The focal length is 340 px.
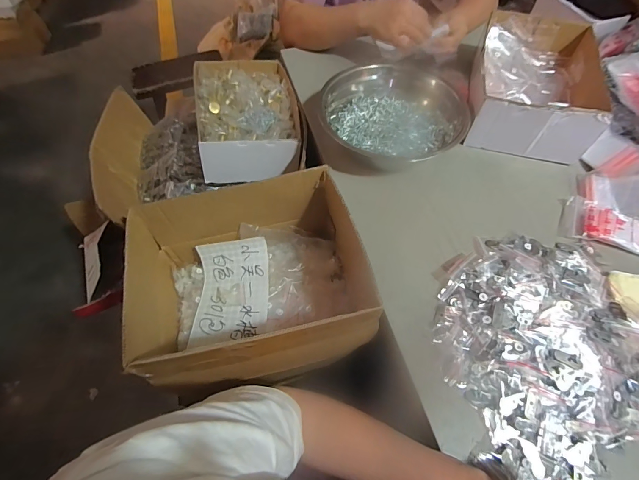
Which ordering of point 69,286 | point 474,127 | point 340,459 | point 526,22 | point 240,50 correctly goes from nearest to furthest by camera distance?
point 340,459 → point 474,127 → point 526,22 → point 69,286 → point 240,50

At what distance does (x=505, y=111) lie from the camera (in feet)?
1.78

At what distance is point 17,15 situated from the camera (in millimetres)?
1901

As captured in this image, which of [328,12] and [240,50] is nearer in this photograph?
[328,12]

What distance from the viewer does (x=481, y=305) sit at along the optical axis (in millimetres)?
440

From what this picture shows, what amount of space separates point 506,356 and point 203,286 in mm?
483

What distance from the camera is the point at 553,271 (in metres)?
0.46

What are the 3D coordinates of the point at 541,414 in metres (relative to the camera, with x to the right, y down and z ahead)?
(0.248, 0.195, 0.376)

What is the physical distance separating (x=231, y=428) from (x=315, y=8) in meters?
0.76

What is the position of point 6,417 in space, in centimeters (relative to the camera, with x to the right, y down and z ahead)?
(-105.6, 59.7, 113.3)

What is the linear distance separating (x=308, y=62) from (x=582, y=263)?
643 millimetres

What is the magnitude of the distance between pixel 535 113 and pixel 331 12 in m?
0.44

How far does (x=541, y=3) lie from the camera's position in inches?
31.03

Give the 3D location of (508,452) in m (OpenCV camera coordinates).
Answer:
(0.208, 0.233, 0.370)

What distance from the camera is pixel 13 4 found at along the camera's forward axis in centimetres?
184.6

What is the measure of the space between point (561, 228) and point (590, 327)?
6.76 inches

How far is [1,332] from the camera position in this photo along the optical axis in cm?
139.3

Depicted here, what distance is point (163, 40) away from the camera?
2166 millimetres

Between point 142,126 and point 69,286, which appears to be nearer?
point 142,126

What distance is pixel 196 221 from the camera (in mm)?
560

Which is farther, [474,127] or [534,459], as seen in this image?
[474,127]

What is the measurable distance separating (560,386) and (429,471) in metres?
0.18

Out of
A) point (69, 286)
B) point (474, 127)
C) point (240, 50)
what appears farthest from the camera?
point (240, 50)
